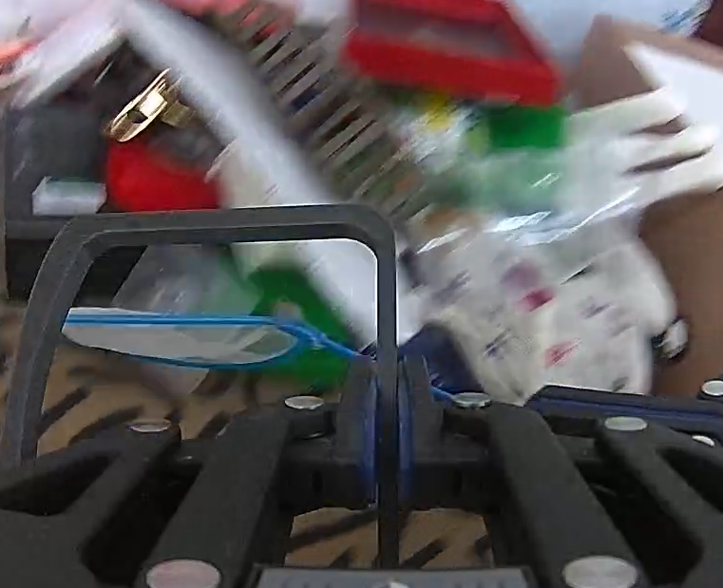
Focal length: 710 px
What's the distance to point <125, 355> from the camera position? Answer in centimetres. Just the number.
29.0
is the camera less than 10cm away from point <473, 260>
No.
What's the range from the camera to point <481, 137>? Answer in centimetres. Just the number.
32.2
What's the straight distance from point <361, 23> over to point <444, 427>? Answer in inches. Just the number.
10.7
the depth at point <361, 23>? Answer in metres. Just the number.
0.335
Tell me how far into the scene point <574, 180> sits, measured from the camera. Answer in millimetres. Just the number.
335
